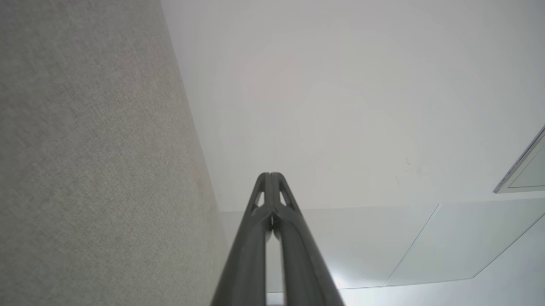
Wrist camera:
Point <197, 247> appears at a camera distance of 39.0 centimetres.
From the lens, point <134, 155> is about 21.6 centimetres away.
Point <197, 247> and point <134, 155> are 25.1 centimetres apart.
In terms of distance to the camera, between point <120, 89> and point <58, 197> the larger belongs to point <120, 89>.
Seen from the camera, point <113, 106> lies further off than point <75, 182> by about 4.0 centimetres.
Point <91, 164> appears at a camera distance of 16.4 centimetres.
